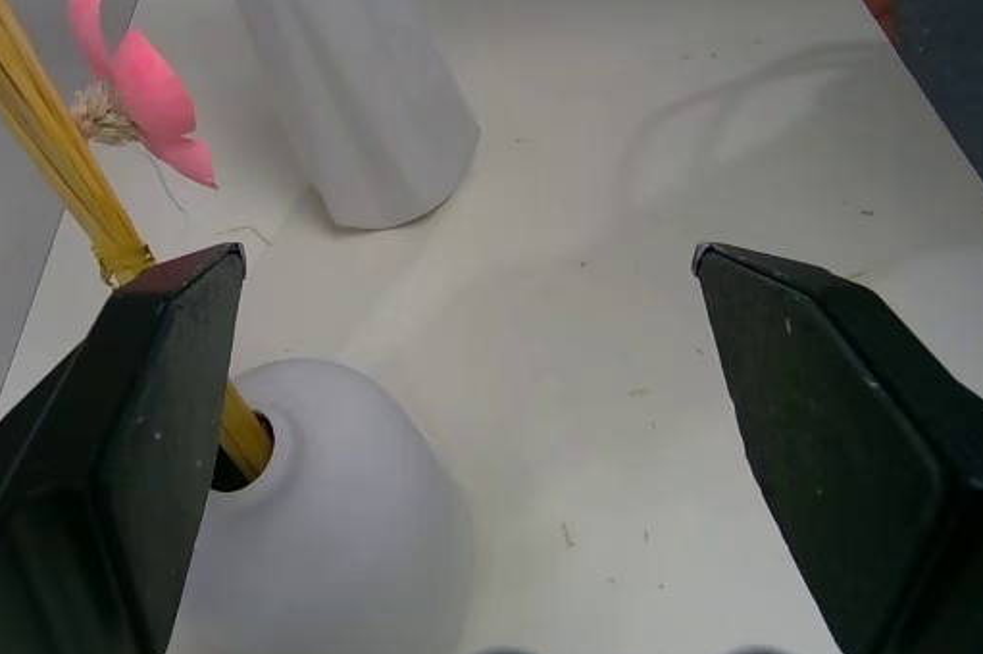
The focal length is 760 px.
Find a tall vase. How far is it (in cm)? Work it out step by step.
Pixel: (381, 125)
Edges: (268, 71), (407, 1)
Size in pixels = √((407 - 268)² + (71 - 1)²) = 156 px
Actual size ≈ 5.6 cm
Distance = focal length × actual size / size in pixels = 760 × 5.6 / 156 = 27.3 cm
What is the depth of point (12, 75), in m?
0.130
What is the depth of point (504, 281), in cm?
28.3
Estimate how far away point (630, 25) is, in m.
0.345
